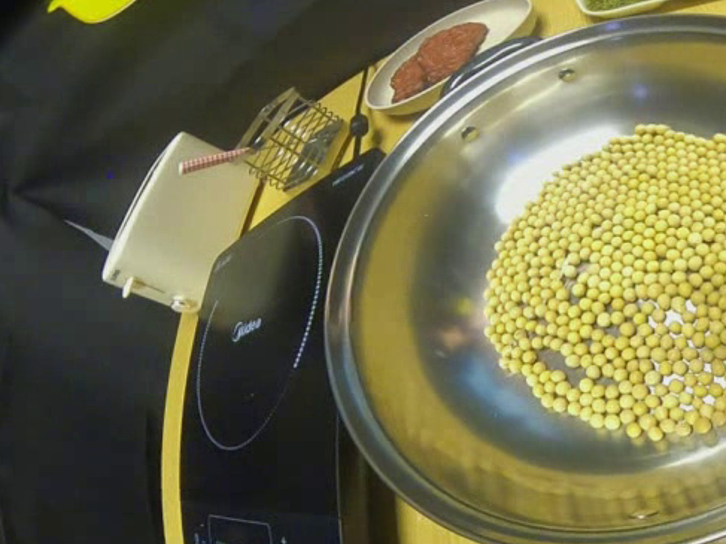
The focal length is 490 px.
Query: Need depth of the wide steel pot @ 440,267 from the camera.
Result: Roughly 25.6 cm from the viewpoint.
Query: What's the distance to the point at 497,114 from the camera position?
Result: Somewhere near 25.7 cm.
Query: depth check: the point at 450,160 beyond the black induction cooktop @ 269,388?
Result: nope
